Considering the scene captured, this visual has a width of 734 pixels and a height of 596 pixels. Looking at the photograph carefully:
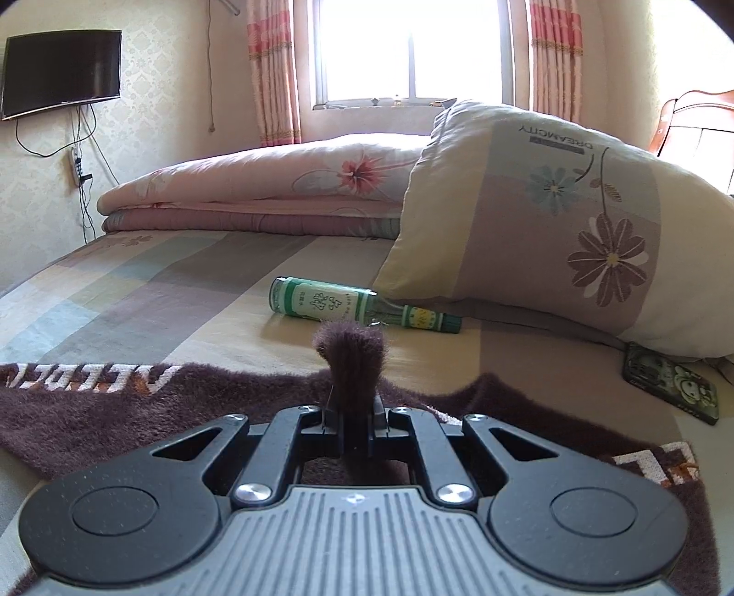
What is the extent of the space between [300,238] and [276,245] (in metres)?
0.069

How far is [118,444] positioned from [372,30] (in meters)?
2.830

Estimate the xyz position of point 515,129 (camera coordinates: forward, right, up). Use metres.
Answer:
(0.412, 0.235, 0.270)

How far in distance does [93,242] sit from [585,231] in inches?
53.07

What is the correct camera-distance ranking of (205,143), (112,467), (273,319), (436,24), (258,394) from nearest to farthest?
(112,467) → (258,394) → (273,319) → (436,24) → (205,143)

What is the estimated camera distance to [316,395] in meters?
0.312

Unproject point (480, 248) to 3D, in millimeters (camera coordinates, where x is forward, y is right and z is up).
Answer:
(420, 162, 84)

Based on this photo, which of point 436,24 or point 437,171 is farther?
point 436,24

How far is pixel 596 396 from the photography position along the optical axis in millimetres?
309

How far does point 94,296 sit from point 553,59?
270.2 cm

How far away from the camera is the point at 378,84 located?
2.120 metres

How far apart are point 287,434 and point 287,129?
2.641 metres

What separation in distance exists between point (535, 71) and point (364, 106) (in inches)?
49.44

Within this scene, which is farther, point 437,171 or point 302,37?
point 302,37

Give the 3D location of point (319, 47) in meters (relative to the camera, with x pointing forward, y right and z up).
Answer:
(2.044, -0.286, 2.047)

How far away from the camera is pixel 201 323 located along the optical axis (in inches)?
17.83

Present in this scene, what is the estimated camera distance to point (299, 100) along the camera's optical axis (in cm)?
223.3

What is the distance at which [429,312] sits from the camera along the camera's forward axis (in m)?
0.438

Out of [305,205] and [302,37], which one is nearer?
[305,205]

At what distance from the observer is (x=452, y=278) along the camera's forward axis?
0.445 metres

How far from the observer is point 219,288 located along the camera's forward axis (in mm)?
556

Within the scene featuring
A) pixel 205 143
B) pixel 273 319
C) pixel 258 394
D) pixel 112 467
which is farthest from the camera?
pixel 205 143

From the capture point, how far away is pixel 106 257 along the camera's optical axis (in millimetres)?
753
